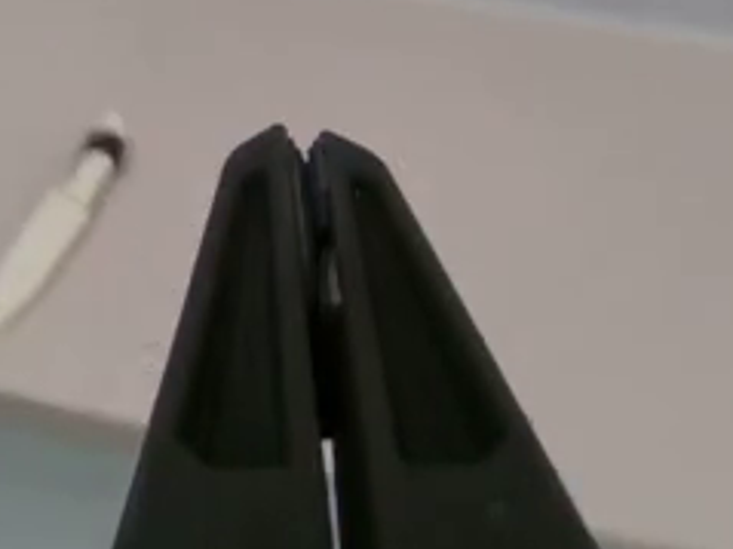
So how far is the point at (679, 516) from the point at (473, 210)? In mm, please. Approximately 219 millimeters
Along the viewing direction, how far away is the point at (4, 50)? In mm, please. Approximately 669 millimeters
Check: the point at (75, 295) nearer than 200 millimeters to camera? No
